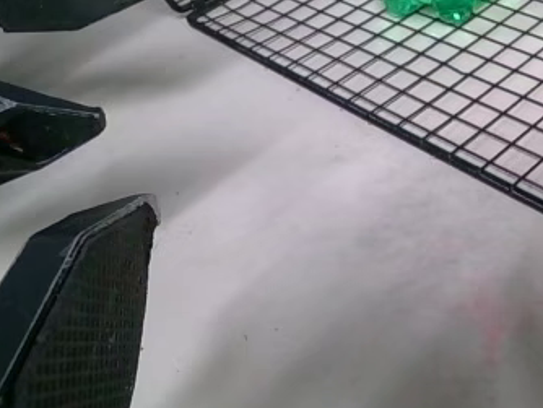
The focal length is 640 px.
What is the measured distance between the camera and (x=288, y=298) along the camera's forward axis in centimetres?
18.3

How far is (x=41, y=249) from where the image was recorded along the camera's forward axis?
0.255ft

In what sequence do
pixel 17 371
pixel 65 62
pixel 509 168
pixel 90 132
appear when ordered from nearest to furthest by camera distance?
pixel 17 371, pixel 90 132, pixel 509 168, pixel 65 62

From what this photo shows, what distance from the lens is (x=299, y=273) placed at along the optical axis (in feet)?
0.618

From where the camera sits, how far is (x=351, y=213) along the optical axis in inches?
7.91

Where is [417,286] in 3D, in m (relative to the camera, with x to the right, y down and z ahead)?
(0.040, 0.023, 0.176)

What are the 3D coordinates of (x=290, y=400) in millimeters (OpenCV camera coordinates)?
(5, 49, 161)

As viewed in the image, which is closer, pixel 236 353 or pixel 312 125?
pixel 236 353

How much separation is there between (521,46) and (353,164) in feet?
0.293

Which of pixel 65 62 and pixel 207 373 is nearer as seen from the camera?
pixel 207 373

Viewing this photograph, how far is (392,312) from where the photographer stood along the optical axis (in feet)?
0.563

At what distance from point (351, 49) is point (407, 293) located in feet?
0.418

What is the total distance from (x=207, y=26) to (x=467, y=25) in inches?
4.70

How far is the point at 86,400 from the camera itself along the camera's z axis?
76 mm

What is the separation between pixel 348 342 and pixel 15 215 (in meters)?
0.131

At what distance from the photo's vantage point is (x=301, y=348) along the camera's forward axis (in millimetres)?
170

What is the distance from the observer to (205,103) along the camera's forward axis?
0.855 feet

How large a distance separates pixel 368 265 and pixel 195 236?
57mm

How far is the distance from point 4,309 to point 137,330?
0.094 ft

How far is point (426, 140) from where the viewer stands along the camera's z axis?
0.216 m

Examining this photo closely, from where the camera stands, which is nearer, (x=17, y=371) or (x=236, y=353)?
(x=17, y=371)

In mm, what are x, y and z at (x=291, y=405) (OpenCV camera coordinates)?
(5, 50, 159)

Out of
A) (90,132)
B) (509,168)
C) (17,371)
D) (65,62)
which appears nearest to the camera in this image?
(17,371)
